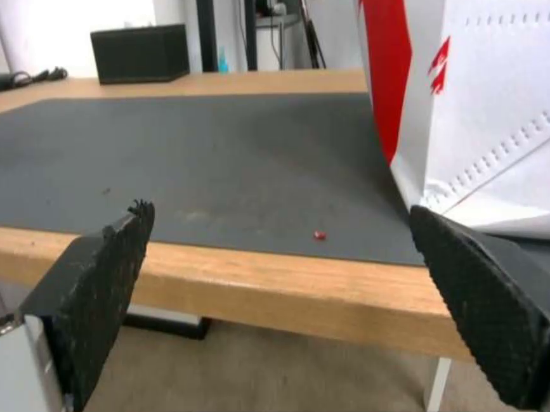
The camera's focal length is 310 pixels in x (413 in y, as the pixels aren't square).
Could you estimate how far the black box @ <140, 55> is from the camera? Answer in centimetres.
75.0 centimetres.
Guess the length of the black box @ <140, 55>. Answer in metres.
0.229 metres.
